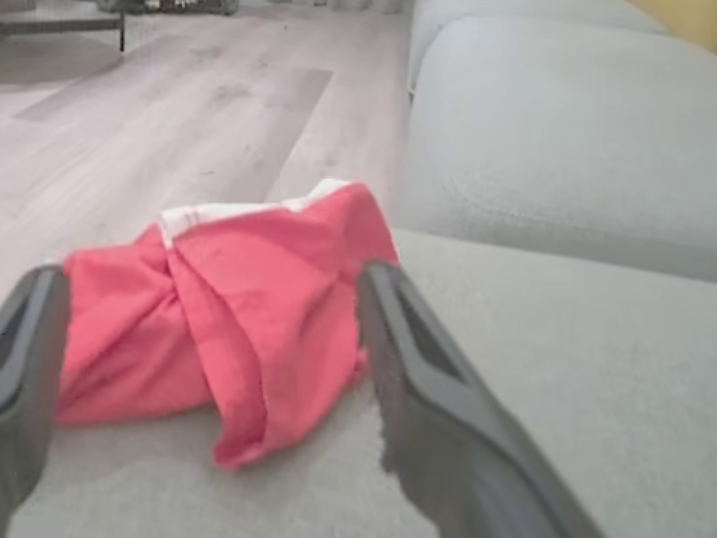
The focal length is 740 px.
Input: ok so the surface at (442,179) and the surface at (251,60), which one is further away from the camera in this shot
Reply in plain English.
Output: Ranking the surface at (442,179) and the surface at (251,60) by depth, the farther comes out as the surface at (251,60).
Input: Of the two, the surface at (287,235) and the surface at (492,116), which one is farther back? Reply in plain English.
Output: Between the surface at (287,235) and the surface at (492,116), the one lying at greater depth is the surface at (492,116).
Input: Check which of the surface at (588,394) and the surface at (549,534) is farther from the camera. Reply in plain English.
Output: In terms of distance to the camera, between the surface at (588,394) and the surface at (549,534) the larger belongs to the surface at (588,394).
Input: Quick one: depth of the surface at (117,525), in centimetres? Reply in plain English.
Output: The surface at (117,525) lies at roughly 29.5 centimeters from the camera.
